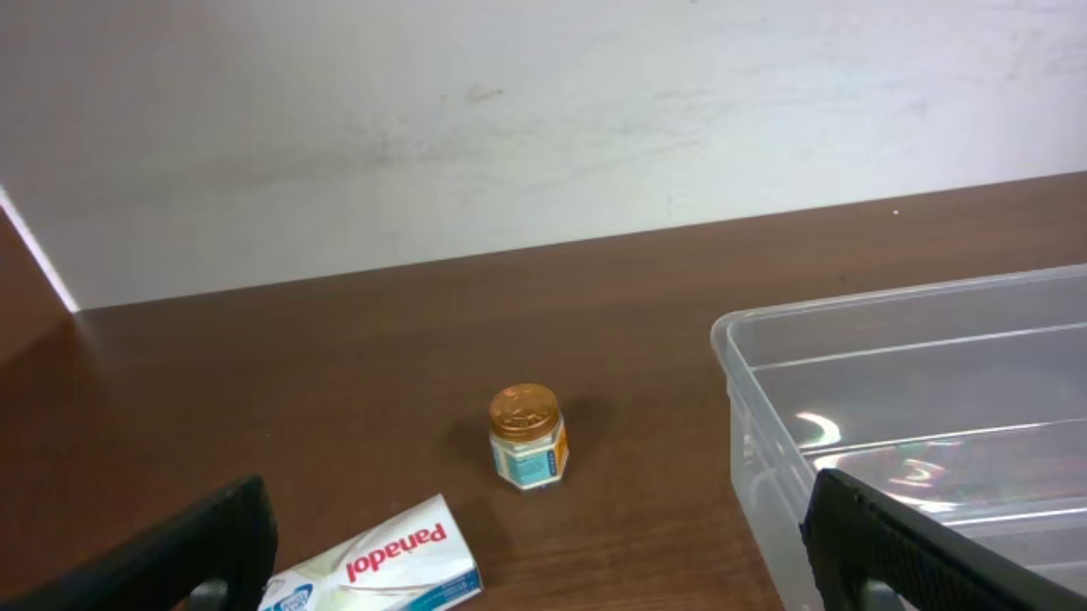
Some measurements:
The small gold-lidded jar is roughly 4.4 cm across.
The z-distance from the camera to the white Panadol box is 26.0 cm.
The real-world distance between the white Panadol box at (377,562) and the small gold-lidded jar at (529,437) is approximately 9.7 cm.
